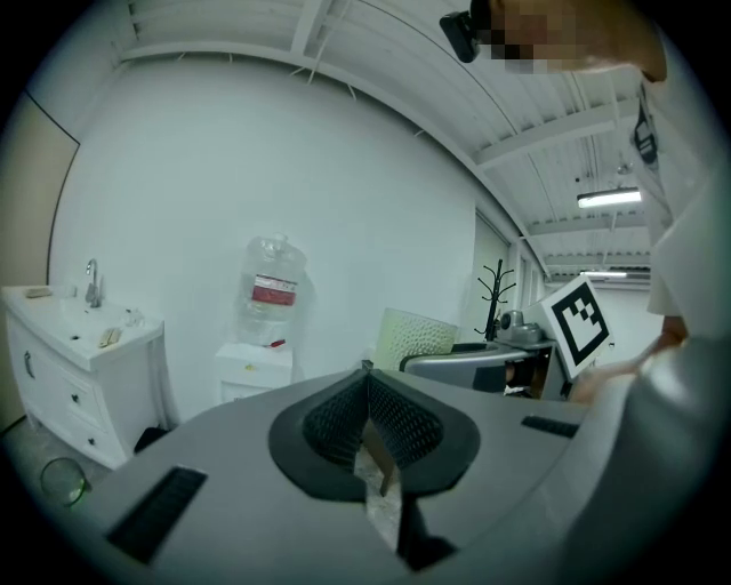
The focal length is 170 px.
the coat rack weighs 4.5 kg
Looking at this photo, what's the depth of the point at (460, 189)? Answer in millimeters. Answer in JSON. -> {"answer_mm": 1572}
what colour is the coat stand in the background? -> black
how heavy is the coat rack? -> 4.5 kg
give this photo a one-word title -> workshop
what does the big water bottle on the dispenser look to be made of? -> clear plastic
